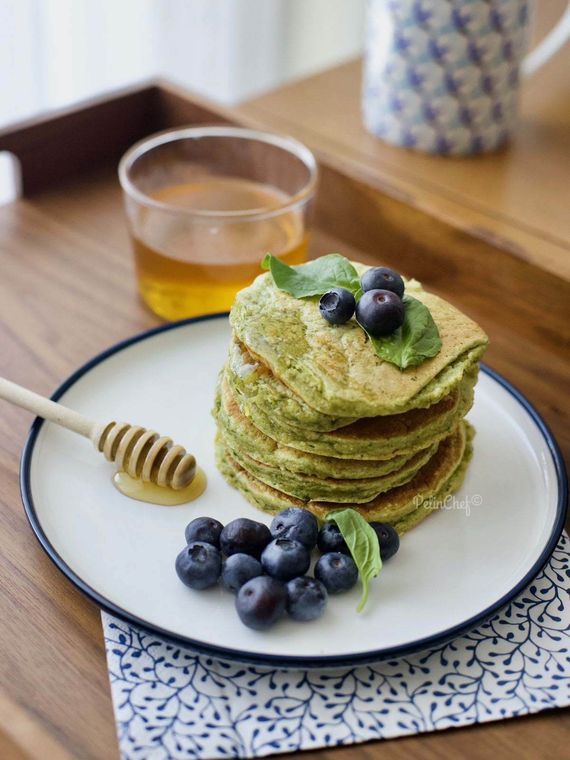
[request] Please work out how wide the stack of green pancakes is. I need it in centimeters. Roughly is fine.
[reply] 10
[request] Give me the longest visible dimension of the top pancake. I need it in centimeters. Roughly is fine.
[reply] 8
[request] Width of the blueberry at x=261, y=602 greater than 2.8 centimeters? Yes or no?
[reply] no
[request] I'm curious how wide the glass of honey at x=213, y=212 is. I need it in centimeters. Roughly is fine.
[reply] 10
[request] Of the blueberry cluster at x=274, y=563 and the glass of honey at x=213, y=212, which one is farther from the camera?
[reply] glass of honey
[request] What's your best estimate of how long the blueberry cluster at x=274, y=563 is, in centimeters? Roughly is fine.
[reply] 8
